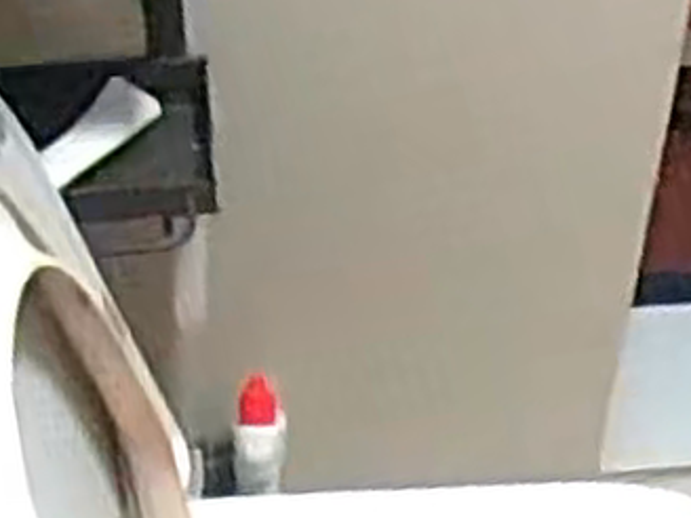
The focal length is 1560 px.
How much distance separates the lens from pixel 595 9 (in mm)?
1599

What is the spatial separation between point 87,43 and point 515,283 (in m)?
0.730

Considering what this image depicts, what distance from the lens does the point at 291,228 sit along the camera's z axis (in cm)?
160.7

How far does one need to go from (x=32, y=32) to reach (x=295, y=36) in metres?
0.392

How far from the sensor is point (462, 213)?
5.495 ft

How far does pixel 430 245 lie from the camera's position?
1.676 meters

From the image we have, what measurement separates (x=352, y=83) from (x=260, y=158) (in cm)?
11.8

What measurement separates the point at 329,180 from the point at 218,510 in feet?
2.178

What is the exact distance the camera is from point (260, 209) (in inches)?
62.16

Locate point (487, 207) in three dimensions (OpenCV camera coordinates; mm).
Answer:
(153, -56, 1681)

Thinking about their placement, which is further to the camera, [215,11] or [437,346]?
[437,346]

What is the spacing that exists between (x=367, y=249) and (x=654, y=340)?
1.033 ft

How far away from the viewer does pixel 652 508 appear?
1029mm

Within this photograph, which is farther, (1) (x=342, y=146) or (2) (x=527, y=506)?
(1) (x=342, y=146)

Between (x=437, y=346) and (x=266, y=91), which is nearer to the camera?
(x=266, y=91)

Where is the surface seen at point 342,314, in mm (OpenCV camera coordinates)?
(-3, 59, 1680)

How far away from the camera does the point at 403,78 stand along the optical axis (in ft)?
5.234

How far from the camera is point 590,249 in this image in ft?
5.676

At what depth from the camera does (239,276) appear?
1.606 metres

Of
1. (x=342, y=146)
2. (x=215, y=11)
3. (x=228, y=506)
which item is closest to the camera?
(x=228, y=506)

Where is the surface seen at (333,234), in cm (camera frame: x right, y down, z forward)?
(-1.2, -2.6, 163.3)

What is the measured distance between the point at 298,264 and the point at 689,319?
0.413 m

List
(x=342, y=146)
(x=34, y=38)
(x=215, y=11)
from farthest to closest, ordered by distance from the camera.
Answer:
(x=342, y=146) > (x=215, y=11) > (x=34, y=38)
